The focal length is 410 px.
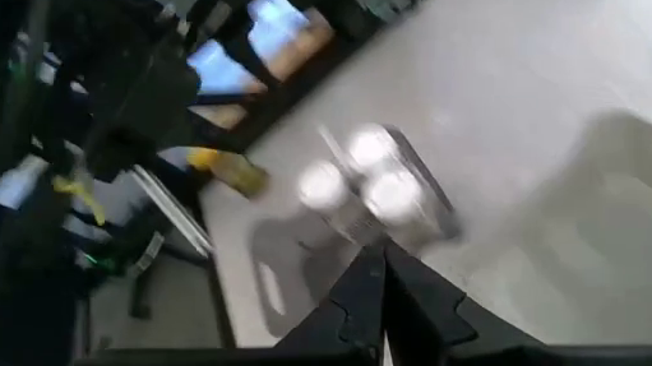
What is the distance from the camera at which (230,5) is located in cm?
25.6

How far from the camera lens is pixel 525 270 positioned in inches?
13.58

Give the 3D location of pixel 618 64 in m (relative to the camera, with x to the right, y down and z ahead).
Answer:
(0.282, -0.115, 0.386)

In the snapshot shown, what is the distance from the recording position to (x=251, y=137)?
0.662 m

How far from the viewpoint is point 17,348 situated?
6.529 feet

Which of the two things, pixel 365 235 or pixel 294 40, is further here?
pixel 294 40

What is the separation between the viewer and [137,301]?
202.5cm

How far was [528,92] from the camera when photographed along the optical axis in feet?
1.406

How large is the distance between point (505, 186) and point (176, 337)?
66.14 inches

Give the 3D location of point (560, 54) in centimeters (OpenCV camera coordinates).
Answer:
(24.8, -13.6, 42.7)

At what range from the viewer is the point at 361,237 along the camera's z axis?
1.269ft

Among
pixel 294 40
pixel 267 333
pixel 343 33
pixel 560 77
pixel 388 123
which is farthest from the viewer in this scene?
pixel 294 40

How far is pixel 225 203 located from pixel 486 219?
39.0cm

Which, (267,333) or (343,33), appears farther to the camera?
(343,33)

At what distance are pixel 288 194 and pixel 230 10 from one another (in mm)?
324

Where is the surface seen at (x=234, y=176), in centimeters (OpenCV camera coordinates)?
(-12.2, -0.8, 56.3)

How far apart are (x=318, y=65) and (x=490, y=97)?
0.272 meters

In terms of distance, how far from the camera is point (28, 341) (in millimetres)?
2034

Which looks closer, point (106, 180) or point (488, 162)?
point (106, 180)

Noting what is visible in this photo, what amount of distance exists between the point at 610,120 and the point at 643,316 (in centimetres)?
14.4

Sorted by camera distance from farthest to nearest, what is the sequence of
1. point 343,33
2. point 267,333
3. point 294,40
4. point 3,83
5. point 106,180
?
point 294,40
point 343,33
point 267,333
point 106,180
point 3,83

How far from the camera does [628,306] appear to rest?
0.958ft
